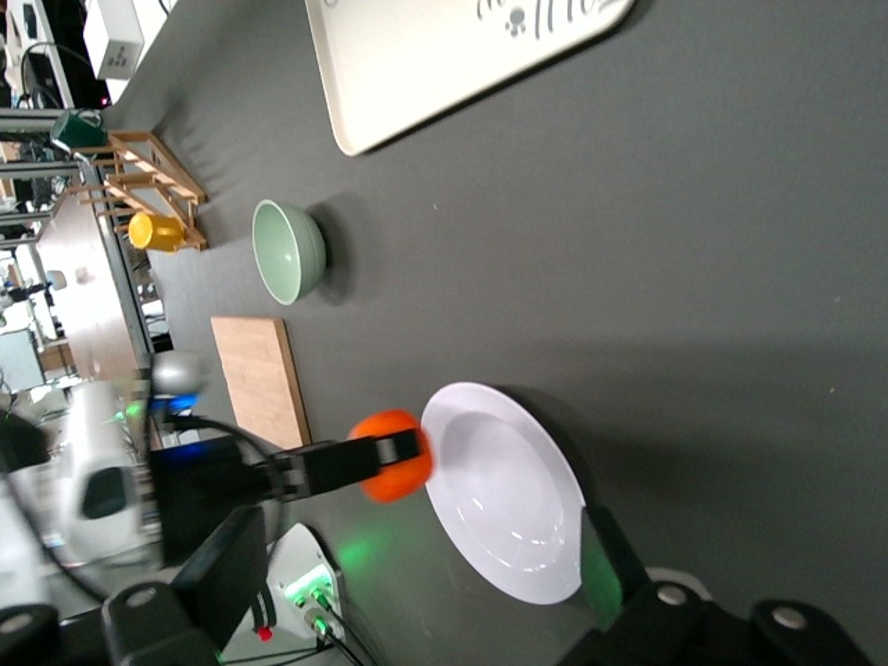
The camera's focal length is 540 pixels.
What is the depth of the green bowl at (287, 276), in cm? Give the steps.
Actual size: about 13.0 cm
Edges: (289, 204), (289, 304)
Size in pixels = 304 - 204 = 100 px
Distance = focal length * actual size / size in pixels = 540 * 13.0 / 100 = 70.2 cm
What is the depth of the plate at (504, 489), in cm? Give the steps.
Actual size: about 21.7 cm
Edges: (441, 389), (567, 598)
Size in pixels = sqrt((567 - 441)^2 + (598 - 389)^2) = 244 px
Distance = focal length * actual size / size in pixels = 540 * 21.7 / 244 = 48.0 cm
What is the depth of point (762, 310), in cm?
32.4
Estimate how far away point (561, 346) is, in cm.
44.7
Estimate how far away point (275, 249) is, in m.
0.732
